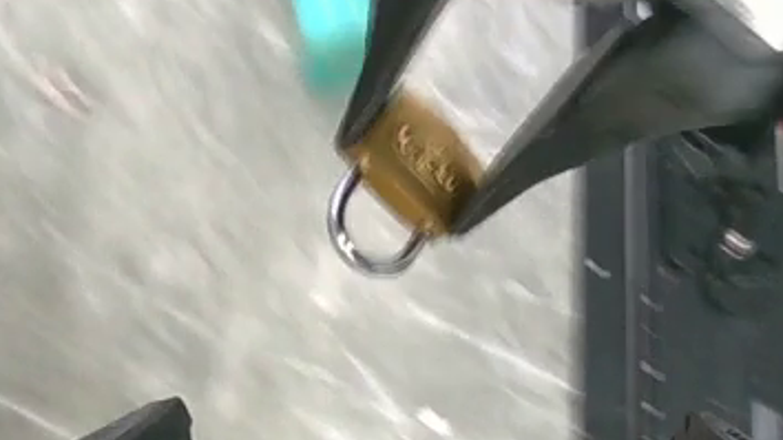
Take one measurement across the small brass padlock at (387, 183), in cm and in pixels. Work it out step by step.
Actual span ≈ 3.7 cm
Endpoints: (348, 149), (444, 233)
Apparent span = sqrt((444 - 348)^2 + (233 - 149)^2) = 128 px
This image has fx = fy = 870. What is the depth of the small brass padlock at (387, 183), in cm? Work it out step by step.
Depth = focal length * actual span / apparent span = 870 * 3.7 / 128 = 25.1 cm
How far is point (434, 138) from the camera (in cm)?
25.8
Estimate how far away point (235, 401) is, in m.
0.421
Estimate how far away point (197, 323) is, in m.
0.426
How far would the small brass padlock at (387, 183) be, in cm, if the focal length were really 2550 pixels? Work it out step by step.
Depth = focal length * actual span / apparent span = 2550 * 3.7 / 128 = 73.7 cm
